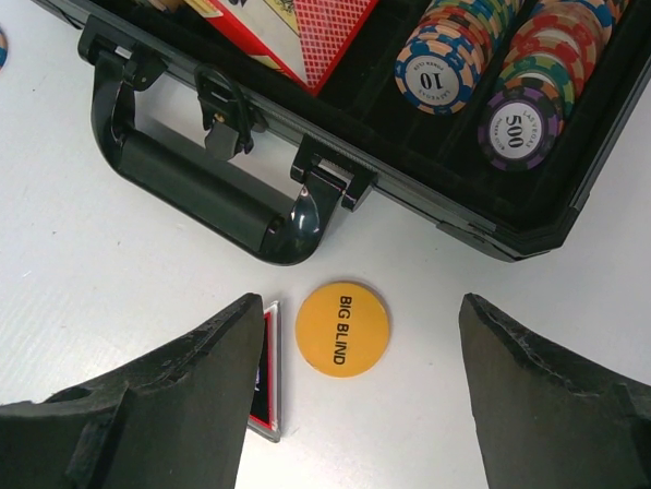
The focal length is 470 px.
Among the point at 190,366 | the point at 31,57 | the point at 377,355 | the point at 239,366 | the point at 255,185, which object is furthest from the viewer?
the point at 31,57

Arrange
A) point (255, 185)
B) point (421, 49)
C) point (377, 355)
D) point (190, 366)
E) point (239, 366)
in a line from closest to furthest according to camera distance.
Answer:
point (190, 366) < point (239, 366) < point (421, 49) < point (377, 355) < point (255, 185)

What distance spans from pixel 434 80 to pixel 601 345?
156 mm

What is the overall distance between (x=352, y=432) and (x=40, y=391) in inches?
6.57

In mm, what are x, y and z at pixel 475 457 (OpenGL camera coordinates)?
(75, -106, -225)

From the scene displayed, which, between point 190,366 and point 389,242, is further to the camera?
point 389,242

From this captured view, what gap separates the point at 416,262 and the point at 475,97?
8.7 cm

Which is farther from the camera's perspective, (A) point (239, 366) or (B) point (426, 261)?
(B) point (426, 261)

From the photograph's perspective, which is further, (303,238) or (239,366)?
(303,238)

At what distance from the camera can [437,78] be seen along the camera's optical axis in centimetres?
22.2

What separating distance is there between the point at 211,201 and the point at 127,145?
5.3cm

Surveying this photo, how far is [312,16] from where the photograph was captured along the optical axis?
222 mm

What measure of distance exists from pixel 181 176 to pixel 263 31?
0.266 feet

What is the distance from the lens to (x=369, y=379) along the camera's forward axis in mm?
237

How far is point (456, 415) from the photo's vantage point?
9.02 inches

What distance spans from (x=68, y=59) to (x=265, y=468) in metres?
0.25

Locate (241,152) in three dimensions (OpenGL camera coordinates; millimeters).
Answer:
(-45, 50, -262)

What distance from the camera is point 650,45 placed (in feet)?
0.63

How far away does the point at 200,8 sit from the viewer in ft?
0.67

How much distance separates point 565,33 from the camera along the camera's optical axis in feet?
0.66

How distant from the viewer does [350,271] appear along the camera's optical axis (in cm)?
24.6

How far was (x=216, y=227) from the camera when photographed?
9.65 inches

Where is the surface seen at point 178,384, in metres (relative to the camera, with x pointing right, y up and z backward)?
(-0.025, -0.024, -0.082)
